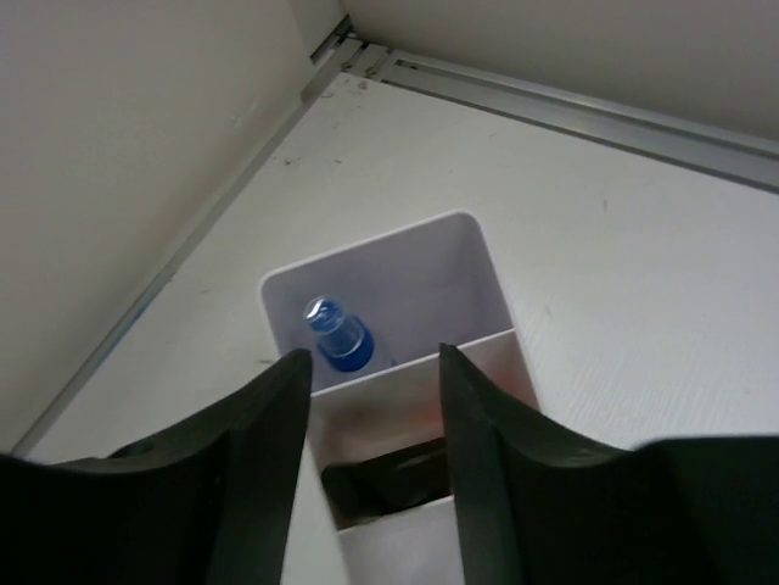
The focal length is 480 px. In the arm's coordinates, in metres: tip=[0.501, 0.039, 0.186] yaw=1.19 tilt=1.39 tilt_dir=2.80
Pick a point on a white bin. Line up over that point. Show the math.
White bin: at (487, 261)
Spot straight below the gripper: (424, 429)
Error right in the picture: about 0.037 m
Error up in the picture: about 0.052 m
Picture right, in the arm's axes = (cos(yaw), sin(yaw)) = (cos(1.19), sin(1.19)) = (0.372, 0.928)
Picture up, in the arm's axes = (-sin(yaw), cos(yaw)) = (-0.928, 0.372)
Move = error right * picture right + error up * picture up = 0.037 * (0.372, 0.928) + 0.052 * (-0.928, 0.372) = (-0.034, 0.054) m
Target = tip + move = (0.501, 0.039) + (-0.034, 0.054) = (0.467, 0.093) m
Length of the move = sqrt((-0.034)^2 + 0.054^2) = 0.064 m
Lined up before moving (within 0.02 m)? 0.064 >= 0.02, so no
